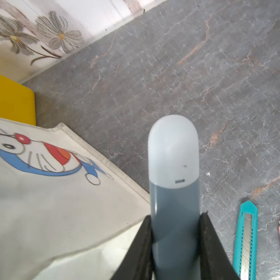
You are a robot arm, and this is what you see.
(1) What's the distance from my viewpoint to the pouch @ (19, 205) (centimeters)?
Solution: ~15.9 centimetres
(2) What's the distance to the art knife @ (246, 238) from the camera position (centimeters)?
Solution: ~20.4 centimetres
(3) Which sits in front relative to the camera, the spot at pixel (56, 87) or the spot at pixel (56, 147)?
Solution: the spot at pixel (56, 147)
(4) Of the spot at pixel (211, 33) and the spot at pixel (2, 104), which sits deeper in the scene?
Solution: the spot at pixel (2, 104)
